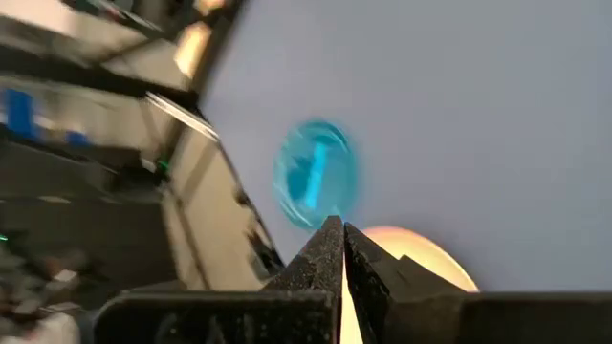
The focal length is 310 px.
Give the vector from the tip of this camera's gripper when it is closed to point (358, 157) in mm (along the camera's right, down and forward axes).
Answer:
(56, -40, 291)

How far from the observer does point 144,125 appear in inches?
126.70

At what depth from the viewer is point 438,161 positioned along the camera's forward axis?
1.081 ft

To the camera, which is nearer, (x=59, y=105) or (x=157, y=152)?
(x=157, y=152)

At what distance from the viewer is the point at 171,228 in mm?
2654

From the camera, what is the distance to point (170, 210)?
271.6 cm

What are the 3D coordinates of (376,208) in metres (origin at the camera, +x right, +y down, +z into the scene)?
(0.085, 0.043, 0.378)

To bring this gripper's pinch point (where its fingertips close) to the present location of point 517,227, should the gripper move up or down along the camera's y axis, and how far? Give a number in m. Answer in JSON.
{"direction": "down", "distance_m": 0.030}

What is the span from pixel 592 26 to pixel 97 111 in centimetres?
509.8

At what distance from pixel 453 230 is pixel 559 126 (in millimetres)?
130

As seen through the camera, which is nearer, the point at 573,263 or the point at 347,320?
the point at 573,263

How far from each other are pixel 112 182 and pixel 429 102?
68.6 cm

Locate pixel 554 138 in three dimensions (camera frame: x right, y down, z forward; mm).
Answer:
(212, -31, 262)

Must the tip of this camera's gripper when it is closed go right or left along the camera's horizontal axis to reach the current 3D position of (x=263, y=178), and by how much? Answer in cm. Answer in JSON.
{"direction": "left", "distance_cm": 8.5}

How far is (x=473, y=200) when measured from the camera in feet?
0.99

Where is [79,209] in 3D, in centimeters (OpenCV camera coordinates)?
(-174.2, 27.6, 235.0)

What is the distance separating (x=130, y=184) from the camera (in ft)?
2.44

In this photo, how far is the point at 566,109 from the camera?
0.26 metres

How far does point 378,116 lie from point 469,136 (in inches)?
4.34

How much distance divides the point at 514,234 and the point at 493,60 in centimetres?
16.6

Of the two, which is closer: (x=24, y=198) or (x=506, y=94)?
(x=506, y=94)

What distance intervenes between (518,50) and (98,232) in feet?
9.00

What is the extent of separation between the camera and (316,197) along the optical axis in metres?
0.45

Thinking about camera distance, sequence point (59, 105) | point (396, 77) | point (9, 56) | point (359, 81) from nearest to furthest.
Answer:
point (396, 77) → point (359, 81) → point (9, 56) → point (59, 105)

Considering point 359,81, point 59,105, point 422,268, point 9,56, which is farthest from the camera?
point 59,105

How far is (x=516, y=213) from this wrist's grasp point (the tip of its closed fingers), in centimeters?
24.7

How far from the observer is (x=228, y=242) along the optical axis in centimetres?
204.7
